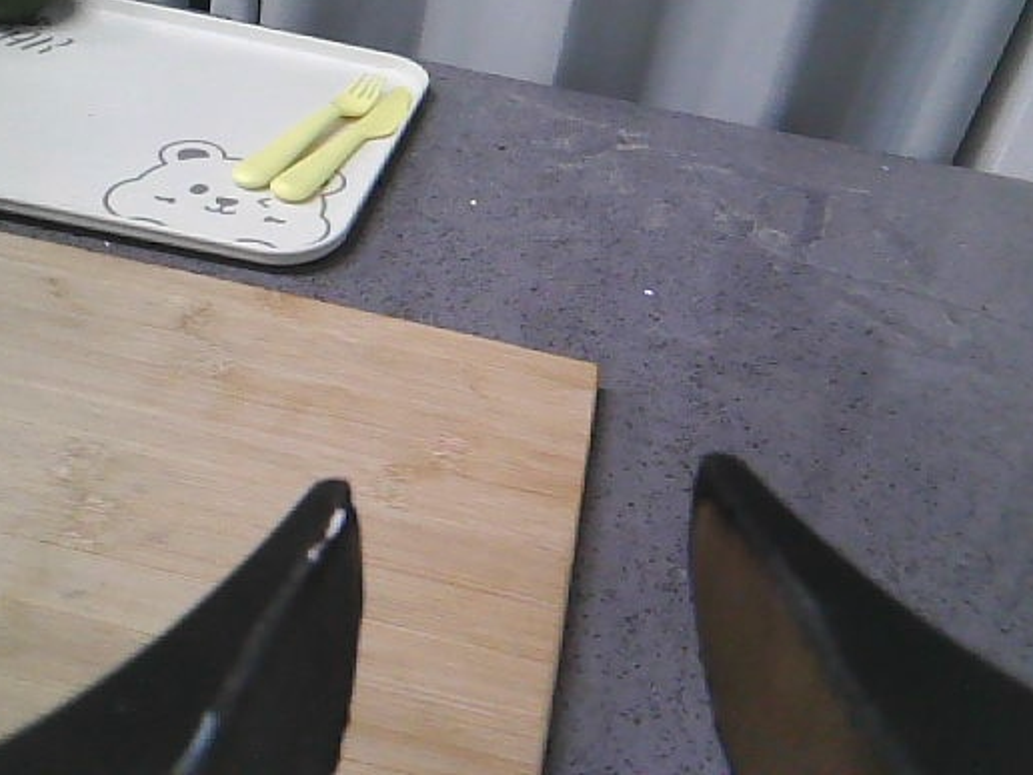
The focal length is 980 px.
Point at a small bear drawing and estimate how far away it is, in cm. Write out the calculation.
Pixel: (189, 193)
Edge pixels: (141, 174), (326, 218)
Size in the image = sqrt((326 - 141)**2 + (218 - 174)**2) = 190 px
Actual size ~ 10.2 cm
Depth = focal length * actual size / size in the image = 980 * 10.2 / 190 = 52.6 cm
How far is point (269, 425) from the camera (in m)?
0.374
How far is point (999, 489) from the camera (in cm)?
43.3
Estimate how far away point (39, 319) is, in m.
0.404
